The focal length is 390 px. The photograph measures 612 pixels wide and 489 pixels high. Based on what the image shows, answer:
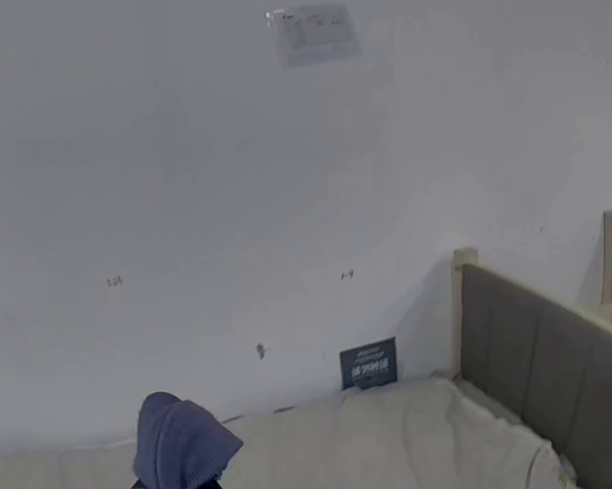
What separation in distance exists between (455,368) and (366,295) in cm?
35.3

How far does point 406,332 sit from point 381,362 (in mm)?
116

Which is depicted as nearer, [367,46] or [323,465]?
[323,465]

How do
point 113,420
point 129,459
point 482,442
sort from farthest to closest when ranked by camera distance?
point 113,420 > point 129,459 > point 482,442

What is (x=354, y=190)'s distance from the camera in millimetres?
1040

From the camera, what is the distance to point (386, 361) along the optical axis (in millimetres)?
1139

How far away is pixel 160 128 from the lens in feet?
2.934

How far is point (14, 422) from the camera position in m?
0.874

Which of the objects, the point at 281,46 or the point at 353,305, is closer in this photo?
the point at 281,46

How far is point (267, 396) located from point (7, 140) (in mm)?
1019

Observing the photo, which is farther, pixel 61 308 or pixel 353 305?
pixel 353 305

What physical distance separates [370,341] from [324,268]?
26.3cm

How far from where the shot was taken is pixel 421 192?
108.5 centimetres

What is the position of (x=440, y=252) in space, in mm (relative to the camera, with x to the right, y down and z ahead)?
(396, 12, 1124)

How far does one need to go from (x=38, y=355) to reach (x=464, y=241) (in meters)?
1.285

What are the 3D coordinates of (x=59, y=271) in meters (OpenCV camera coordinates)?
(-0.634, 0.056, 0.869)

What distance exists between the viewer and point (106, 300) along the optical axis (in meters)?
0.912

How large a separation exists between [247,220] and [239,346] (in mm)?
340

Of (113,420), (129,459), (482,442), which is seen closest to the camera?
(482,442)

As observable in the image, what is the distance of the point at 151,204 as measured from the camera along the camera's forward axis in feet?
2.995

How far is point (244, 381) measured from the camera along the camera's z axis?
103.7cm

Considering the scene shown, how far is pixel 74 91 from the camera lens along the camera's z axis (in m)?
0.822

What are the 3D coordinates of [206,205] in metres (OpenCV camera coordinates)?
(-0.243, -0.100, 0.949)
